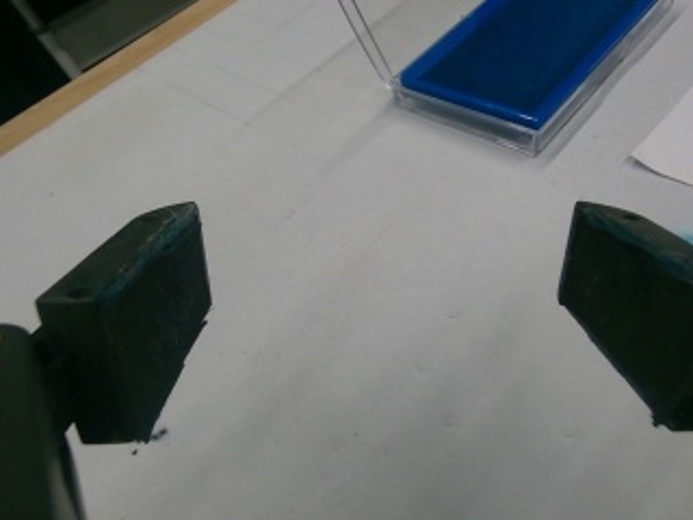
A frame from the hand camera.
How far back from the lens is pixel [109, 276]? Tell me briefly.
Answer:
Pixel [109, 276] sits about 0.074 meters away.
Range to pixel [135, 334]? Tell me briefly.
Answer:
Its depth is about 0.076 meters.
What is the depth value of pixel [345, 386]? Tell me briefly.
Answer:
It's about 0.168 meters away.
